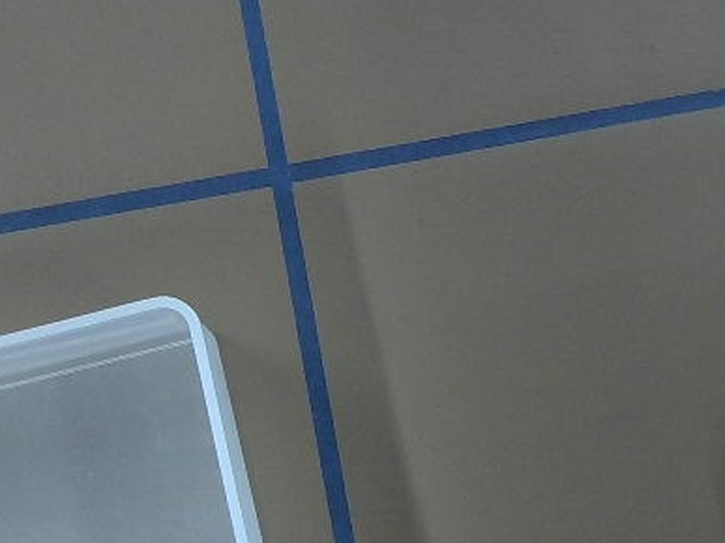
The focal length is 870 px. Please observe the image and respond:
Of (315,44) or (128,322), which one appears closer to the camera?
(128,322)

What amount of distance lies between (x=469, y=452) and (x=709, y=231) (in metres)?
0.17

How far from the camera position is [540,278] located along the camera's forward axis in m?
0.44

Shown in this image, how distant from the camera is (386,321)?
1.442 feet

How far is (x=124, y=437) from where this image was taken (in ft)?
1.42

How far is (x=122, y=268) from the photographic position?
43.7 centimetres

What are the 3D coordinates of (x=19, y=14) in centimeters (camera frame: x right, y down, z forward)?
(-17.4, -13.1, 44.4)

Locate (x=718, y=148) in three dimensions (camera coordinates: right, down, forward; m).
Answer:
(0.186, -0.064, 0.450)

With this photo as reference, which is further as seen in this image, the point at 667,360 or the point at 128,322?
the point at 667,360

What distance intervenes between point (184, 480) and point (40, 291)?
0.386 ft

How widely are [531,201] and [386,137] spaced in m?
0.08

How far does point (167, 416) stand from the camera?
432 millimetres

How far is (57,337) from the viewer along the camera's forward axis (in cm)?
36.6

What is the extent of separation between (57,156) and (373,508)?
236 mm

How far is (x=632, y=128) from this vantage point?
450 mm

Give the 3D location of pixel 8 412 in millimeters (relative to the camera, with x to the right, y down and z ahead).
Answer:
(-173, 69, 430)

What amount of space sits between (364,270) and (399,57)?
0.11 m

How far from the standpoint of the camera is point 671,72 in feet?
1.49

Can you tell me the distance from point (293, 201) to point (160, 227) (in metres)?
0.07

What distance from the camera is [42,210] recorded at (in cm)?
43.8
